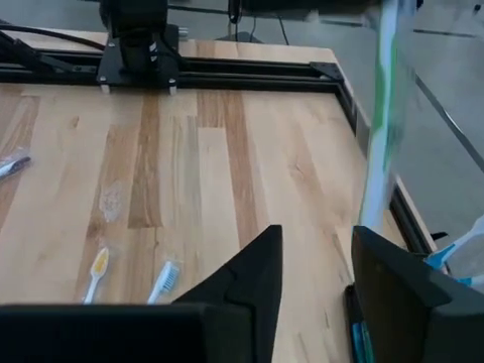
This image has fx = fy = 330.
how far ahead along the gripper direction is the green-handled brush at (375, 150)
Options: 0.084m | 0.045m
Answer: 0.045m
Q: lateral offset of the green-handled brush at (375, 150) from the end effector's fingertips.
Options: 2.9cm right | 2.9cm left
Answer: 2.9cm right
